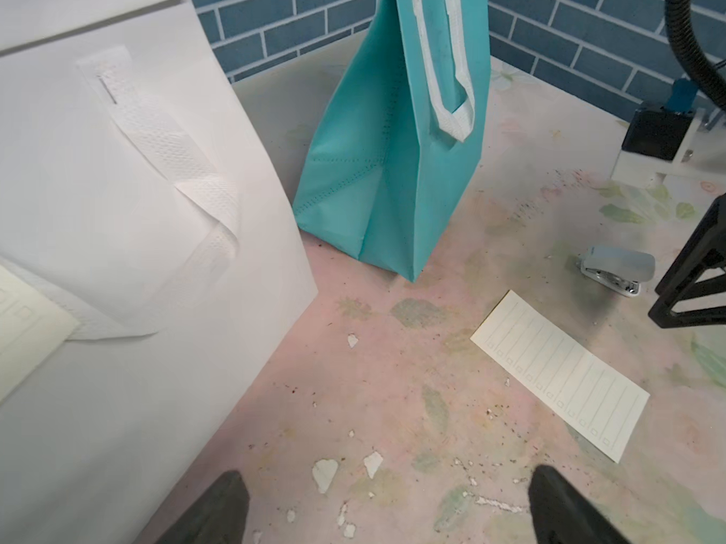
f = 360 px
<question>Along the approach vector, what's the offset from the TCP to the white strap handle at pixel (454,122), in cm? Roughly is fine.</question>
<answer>25</answer>
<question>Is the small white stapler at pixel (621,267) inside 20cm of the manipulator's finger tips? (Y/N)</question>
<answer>N</answer>
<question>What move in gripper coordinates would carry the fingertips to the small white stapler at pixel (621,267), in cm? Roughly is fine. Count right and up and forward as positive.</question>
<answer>[23, -7, 26]</answer>
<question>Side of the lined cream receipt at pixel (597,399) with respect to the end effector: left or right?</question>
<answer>right</answer>
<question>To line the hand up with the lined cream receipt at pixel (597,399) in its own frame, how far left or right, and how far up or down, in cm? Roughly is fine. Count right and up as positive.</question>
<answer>[18, -14]</answer>
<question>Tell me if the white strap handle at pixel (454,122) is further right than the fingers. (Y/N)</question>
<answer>Y</answer>
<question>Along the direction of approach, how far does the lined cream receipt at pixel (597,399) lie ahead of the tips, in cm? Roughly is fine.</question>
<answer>16</answer>
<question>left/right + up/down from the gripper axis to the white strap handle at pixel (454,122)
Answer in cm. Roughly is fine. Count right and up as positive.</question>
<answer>[5, 5]</answer>
